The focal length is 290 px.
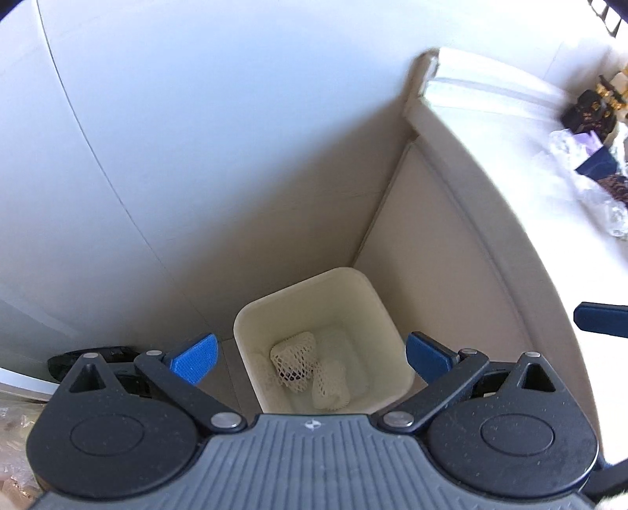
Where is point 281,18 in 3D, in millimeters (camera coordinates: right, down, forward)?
(-23, -191, 163)

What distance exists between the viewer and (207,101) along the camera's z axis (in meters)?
0.210

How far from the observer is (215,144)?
0.254 meters

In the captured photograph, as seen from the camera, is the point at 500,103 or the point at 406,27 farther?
the point at 500,103

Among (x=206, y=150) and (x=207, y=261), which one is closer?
(x=206, y=150)

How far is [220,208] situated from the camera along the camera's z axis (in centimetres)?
33.7

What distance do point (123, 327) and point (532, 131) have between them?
0.801 meters

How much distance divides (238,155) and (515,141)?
1.041 feet

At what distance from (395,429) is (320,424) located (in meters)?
0.017

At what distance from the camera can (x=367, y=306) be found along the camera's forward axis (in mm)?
485

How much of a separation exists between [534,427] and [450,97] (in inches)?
13.20

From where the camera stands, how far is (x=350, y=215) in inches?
18.00

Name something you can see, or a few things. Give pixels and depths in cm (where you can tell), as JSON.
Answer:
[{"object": "cream square bin", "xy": [283, 310], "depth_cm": 47.7}, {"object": "black bag", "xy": [63, 363]}, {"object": "bright countertop", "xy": [522, 165], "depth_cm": 23.7}]

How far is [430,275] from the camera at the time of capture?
1.289ft

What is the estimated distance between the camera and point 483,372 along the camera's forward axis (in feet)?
0.261

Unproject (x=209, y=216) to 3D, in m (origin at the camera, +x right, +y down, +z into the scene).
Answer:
(-0.127, -0.062, 0.342)

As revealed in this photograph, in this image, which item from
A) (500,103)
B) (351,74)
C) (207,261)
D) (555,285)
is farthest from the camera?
(207,261)

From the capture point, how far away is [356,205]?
43.9cm
